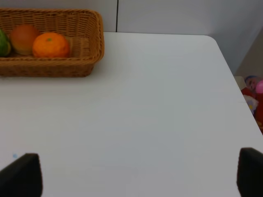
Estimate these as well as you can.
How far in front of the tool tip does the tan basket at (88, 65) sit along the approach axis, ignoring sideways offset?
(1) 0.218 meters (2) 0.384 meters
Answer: 2
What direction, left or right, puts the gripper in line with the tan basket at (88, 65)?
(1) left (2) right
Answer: 1
